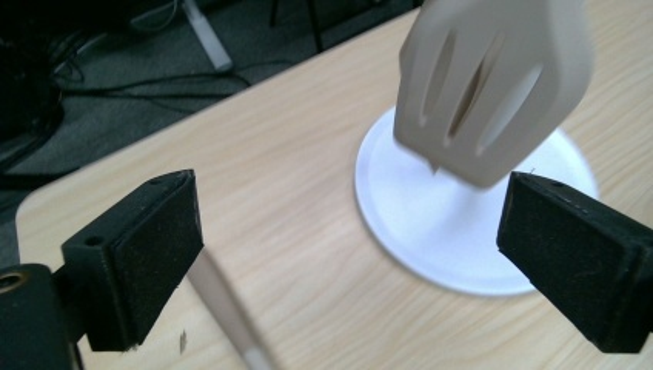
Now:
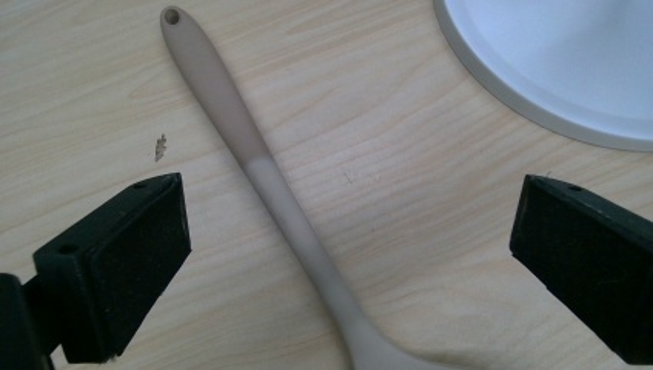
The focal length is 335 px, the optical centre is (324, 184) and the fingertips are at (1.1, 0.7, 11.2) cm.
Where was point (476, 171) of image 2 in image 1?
[397, 329]
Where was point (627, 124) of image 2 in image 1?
[488, 283]
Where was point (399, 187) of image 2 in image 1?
[348, 349]
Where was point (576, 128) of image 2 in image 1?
[457, 289]
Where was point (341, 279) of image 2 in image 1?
out of view
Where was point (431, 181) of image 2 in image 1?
[369, 341]
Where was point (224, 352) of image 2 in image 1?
out of view
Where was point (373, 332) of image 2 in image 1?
out of view
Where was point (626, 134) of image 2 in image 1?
[488, 291]
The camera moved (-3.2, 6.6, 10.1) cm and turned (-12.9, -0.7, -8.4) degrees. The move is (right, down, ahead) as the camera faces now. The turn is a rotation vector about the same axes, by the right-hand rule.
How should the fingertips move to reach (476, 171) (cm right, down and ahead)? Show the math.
Same point in image 1: (397, 329)
Lens distortion: small
Without the rotation = (397, 329) rotated by (12.9, 0.7, 8.4) degrees = (381, 255)
Shift in x = 381 - 476 = -95 px
Pixels from centre = 381 - 324 = 57 px
Depth = (focal length · move right - pixels from centre · move ahead) / shift = (335 · (-3.2) - 57 · 10.1) / (-95) = (-1072 - 575.7) / (-95) = -1647.7 / (-95) = 17.3 cm
Right of the camera = (x - centre x) · depth / focal length = (476 - 324) · 17.3 / 335 = 7.8 cm
Down from the camera = (y - centre y) · depth / focal length = (171 - 184) · 17.3 / 335 = -0.7 cm
Offset = (right, down, depth) - fingertips = (7.8, -0.7, 17.3) - (1.1, 0.7, 11.2) = (6.7, -1.4, 6.1) cm
Between the fingers? no
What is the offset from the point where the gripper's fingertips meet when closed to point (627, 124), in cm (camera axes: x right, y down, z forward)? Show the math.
Same point in image 1: (488, 283)
Lens distortion: small
Without the rotation = (488, 283) rotated by (12.9, 0.7, 8.4) degrees = (475, 227)
Shift in x = 475 - 627 = -152 px
Pixels from centre = 475 - 324 = 151 px
Depth = (focal length · move right - pixels from centre · move ahead) / shift = (335 · (-3.2) - 151 · 10.1) / (-152) = (-1072 - 1525.1) / (-152) = -2597.1 / (-152) = 17.1 cm
Right of the camera ≈ 15.7 cm
Down from the camera ≈ -3.1 cm
Offset = (right, down, depth) - fingertips = (15.7, -3.1, 17.1) - (1.1, 0.7, 11.2) = (14.6, -3.8, 5.9) cm
Between the fingers? no
